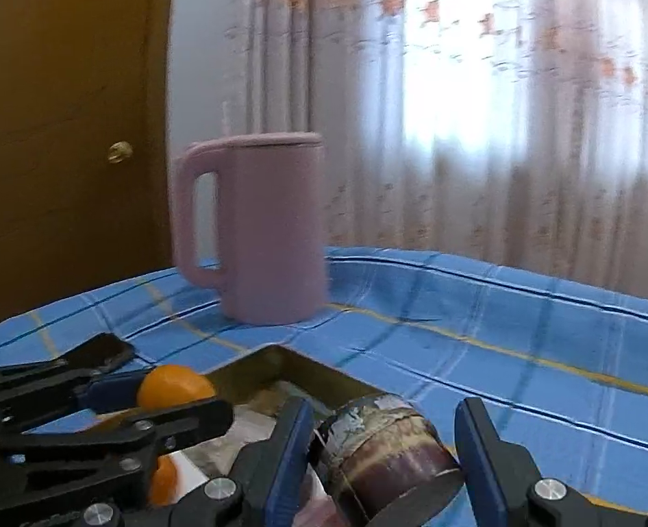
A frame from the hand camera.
how far is it the small dark round fruit at <385, 464> to pixel <306, 362>
Answer in inches. Number only.
=> 9.3
Tell me the distance from the viewpoint to the small dark round fruit at <385, 464>. Answer in inches. Number only.
=> 3.4
Distance of pixel <605, 162> from camera < 130in?
=> yes
What's the camera's distance to the tray at <281, 364>? Answer in inches. Number only.
=> 13.4
Of the two, pixel <286, 338> and pixel <609, 427>, which one is farther back?
=> pixel <286, 338>
closest to cam between pixel <306, 362> and pixel <432, 238>?
=> pixel <306, 362>
